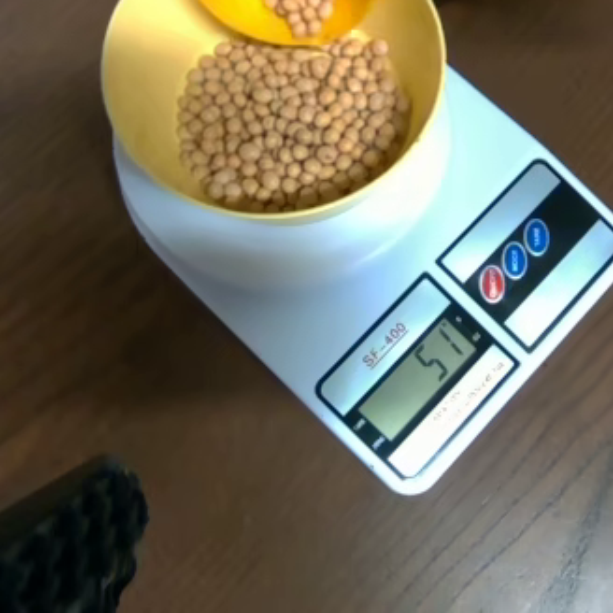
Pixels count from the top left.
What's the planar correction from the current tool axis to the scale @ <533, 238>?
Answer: right: 0.064 m, down: 0.029 m
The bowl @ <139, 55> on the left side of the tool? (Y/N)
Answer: Y
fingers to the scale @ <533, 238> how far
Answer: 0.189 m
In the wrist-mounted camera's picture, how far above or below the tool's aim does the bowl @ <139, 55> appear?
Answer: up: 0.048 m
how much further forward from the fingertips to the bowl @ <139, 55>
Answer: 0.164 m
